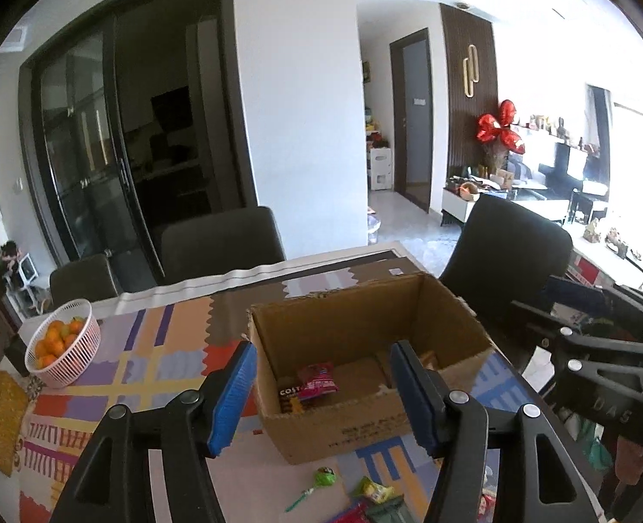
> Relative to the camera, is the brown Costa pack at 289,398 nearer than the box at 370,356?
Yes.
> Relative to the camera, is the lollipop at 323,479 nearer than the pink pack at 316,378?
Yes.
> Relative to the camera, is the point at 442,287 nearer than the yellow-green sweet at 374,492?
No.
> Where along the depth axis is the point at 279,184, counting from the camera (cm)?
131.8cm.
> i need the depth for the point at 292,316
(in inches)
12.4in.
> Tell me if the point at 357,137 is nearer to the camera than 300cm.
Yes.
